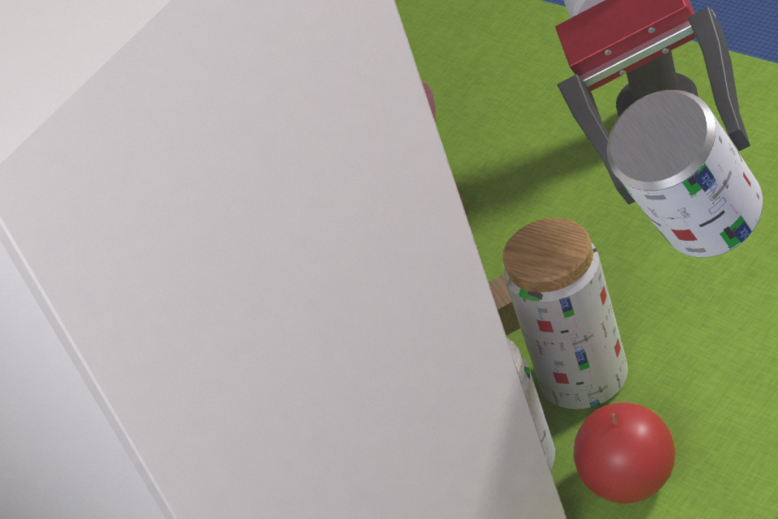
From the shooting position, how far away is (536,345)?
1343mm

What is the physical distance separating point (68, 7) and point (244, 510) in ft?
0.98

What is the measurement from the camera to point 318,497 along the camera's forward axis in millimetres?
1015

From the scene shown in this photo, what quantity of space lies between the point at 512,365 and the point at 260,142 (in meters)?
0.33

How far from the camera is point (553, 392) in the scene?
1.38 meters

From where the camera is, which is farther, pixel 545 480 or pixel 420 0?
pixel 420 0

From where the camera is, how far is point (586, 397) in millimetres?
1371

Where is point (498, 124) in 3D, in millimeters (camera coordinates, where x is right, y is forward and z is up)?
(104, 1663, 129)

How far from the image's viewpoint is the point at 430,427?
109.2cm

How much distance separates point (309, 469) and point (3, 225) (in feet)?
0.96

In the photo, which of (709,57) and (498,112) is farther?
(498,112)

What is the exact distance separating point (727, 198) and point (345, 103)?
1.061 feet

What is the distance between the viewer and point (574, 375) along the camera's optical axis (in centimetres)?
135.3

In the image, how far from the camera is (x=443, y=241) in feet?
3.44

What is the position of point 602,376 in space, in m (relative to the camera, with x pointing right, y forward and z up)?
(0.167, 1.361, -0.092)

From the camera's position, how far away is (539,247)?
1309 millimetres

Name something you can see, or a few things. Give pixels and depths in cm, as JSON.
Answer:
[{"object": "jar", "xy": [565, 313], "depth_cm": 130.5}]

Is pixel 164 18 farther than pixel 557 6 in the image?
No
